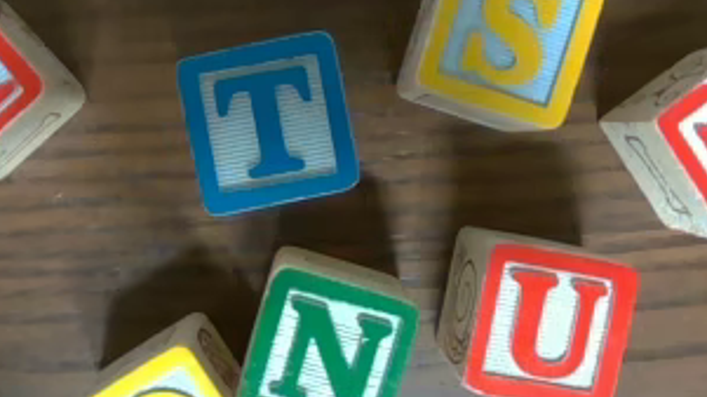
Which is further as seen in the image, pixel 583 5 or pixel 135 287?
pixel 135 287

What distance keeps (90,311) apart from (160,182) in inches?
1.34

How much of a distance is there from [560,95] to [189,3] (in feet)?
0.270

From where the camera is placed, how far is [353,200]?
6.89 inches

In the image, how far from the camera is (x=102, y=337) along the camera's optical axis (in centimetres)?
17.2

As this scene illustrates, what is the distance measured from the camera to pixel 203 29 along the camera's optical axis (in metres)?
0.170

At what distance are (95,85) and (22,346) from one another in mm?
62

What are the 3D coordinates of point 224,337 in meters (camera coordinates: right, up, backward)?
(-0.030, -0.032, -0.175)

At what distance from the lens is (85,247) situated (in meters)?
0.171

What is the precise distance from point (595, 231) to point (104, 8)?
4.83 inches

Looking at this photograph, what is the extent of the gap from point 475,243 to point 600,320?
0.029m

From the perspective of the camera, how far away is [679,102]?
149mm

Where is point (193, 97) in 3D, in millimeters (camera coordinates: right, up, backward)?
(-30, 19, -141)

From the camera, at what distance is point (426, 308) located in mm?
178

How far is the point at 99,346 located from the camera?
17.2 cm

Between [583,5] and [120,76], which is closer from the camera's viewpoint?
[583,5]

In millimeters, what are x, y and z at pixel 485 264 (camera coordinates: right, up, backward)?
(25, -13, -150)

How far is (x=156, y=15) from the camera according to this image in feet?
0.554

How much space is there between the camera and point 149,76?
169mm

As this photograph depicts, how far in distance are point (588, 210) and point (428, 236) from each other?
0.123 feet

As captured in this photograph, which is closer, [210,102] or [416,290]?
[210,102]
